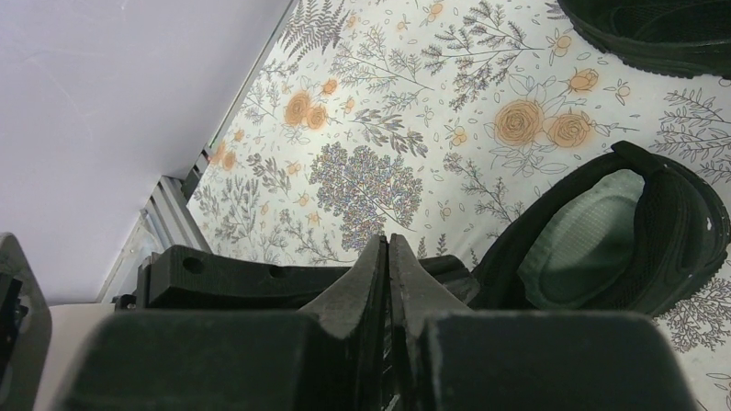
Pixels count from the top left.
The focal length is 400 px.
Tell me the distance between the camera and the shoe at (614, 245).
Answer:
roughly 0.22 m
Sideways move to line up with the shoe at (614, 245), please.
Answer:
0.13 m to the right
